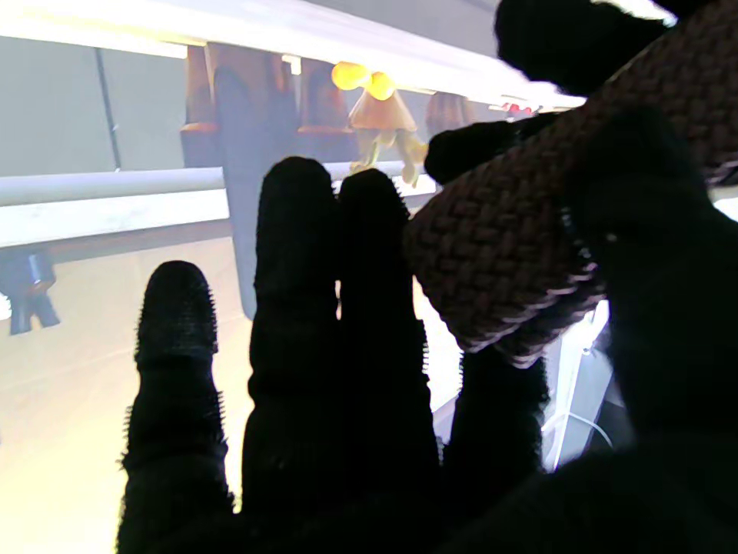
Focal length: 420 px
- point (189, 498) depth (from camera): 0.09 m
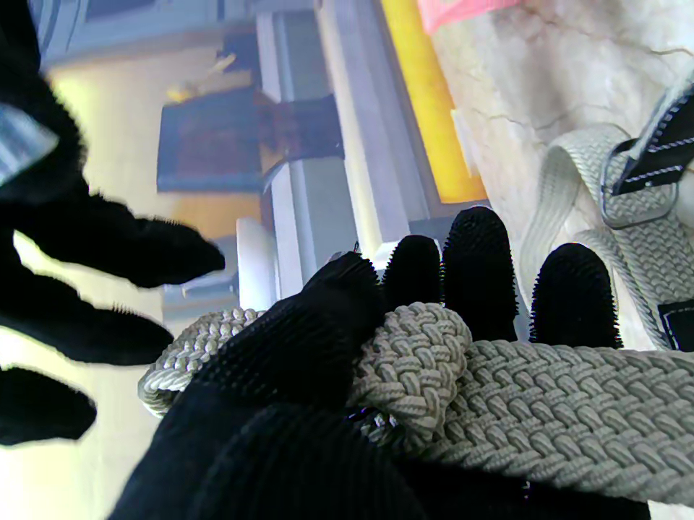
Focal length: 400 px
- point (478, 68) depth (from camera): 0.45 m
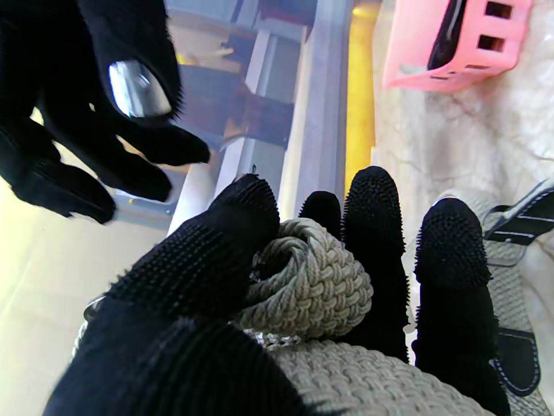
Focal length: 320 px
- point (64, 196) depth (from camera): 0.13 m
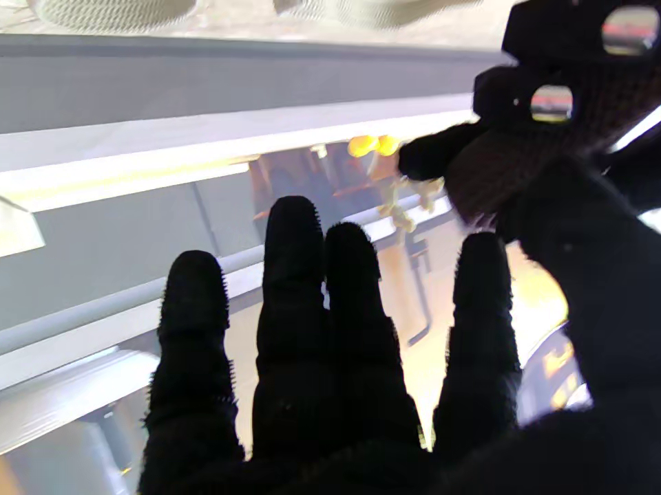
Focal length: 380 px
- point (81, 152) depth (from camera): 0.37 m
